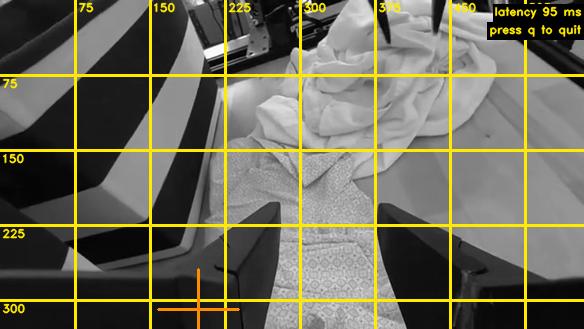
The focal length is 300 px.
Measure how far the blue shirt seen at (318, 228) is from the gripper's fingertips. 219 millimetres.
